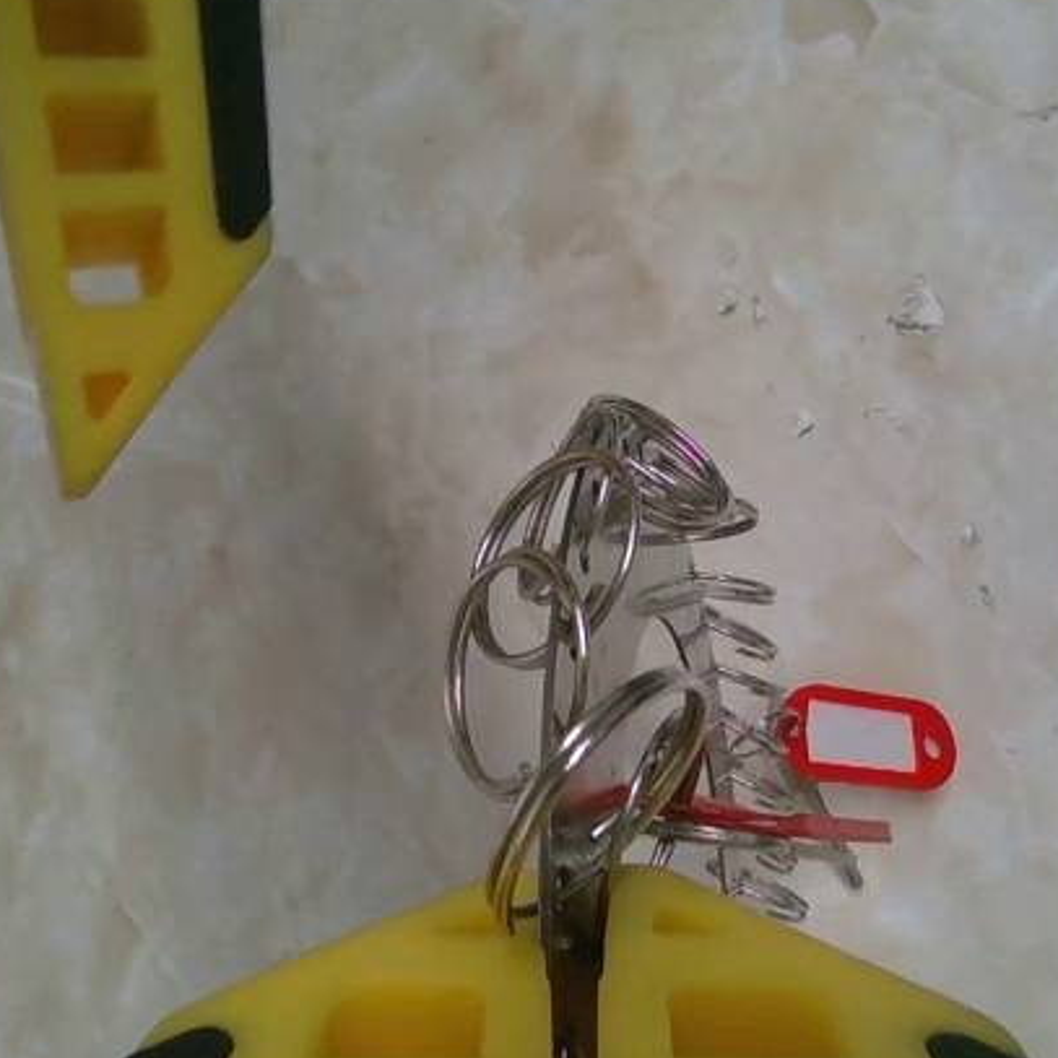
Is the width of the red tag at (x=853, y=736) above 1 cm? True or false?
true
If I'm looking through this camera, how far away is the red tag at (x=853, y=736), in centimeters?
Close to 24.9 cm.
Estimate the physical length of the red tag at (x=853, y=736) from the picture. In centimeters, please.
close to 4.0 cm
